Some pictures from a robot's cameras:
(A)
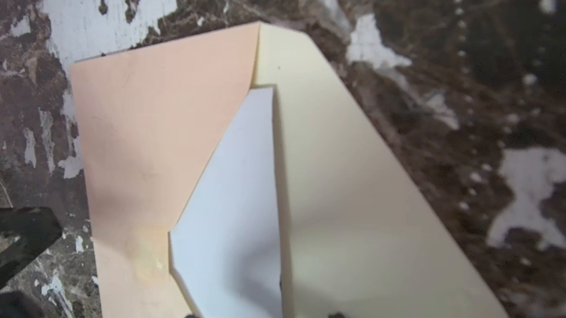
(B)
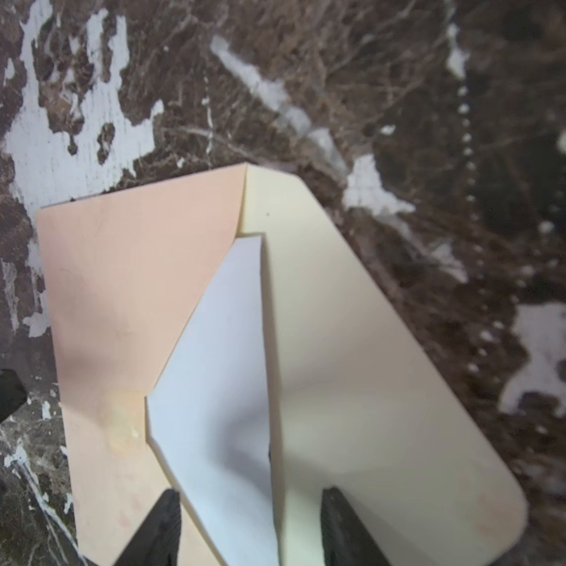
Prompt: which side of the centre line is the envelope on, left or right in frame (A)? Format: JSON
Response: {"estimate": "left"}

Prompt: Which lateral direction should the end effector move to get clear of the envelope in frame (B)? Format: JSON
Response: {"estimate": "right"}

